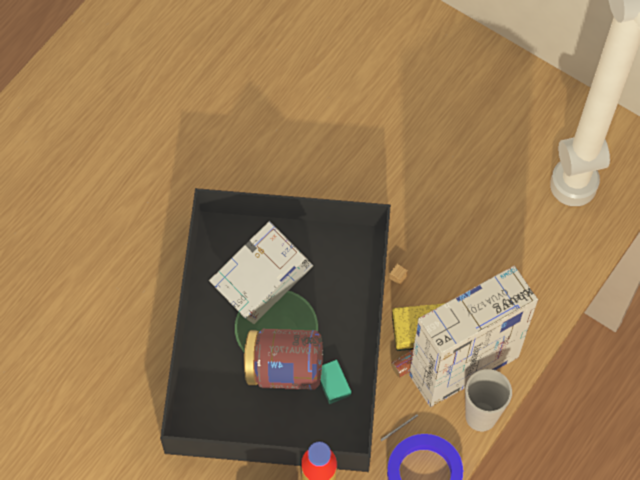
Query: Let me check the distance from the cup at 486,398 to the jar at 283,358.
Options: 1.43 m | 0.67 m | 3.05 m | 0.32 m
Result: 0.32 m
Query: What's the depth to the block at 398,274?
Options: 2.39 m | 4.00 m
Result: 2.39 m
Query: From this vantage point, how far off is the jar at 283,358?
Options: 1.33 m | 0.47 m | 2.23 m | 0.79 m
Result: 2.23 m
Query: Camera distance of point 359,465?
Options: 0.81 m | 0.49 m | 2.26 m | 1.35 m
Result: 2.26 m
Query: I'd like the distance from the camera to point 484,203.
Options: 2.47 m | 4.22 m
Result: 2.47 m
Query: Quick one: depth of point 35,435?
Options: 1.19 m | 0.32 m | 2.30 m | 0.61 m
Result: 2.30 m
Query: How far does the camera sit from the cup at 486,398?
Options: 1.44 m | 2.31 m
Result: 2.31 m
